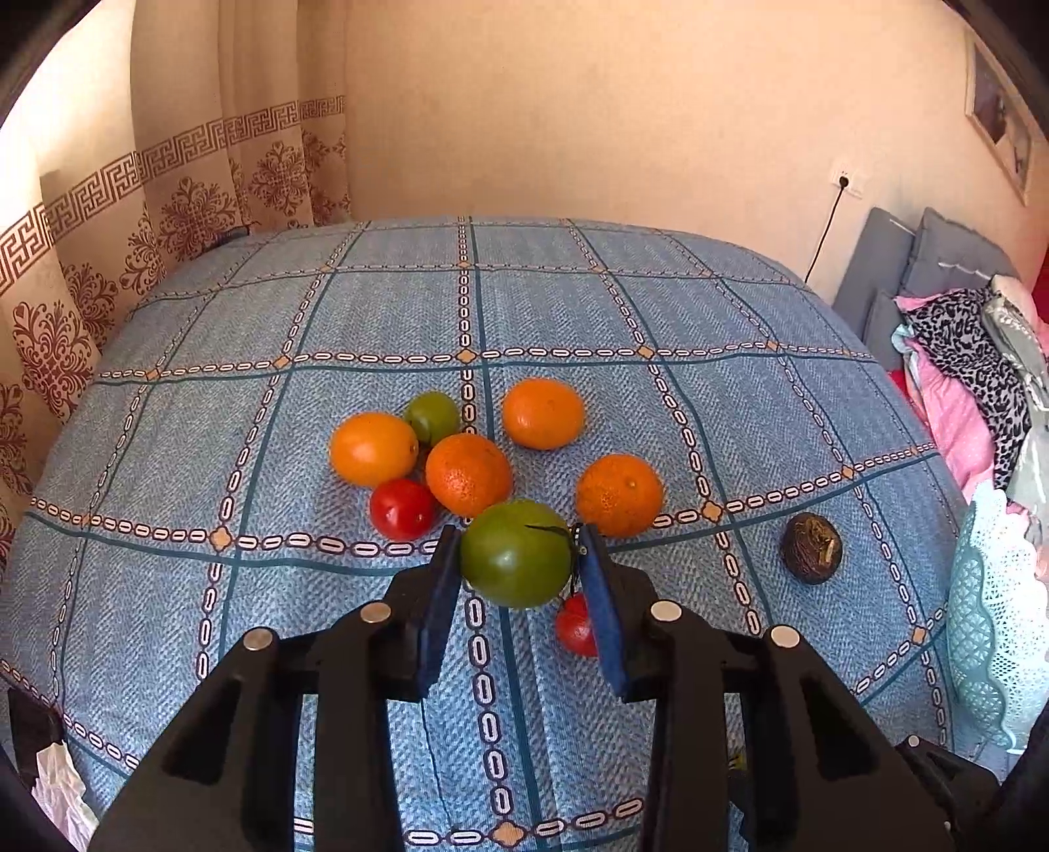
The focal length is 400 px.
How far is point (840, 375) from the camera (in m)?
0.284
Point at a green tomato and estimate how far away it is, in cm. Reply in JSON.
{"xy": [518, 563], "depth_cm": 10.4}
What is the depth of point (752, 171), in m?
0.857
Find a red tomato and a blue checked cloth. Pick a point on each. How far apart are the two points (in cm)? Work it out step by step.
Red tomato: at (402, 504), depth ≈ 16.2 cm
Blue checked cloth: at (191, 513), depth ≈ 15.7 cm
Gap in the image plane ≈ 12.5 cm
Depth gap = 16.2 - 15.7 = 0.5 cm
Distance = √(gap in the image plane² + depth gap²) = √(12.5² + 0.5²) = 12.5 cm
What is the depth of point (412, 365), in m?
0.248
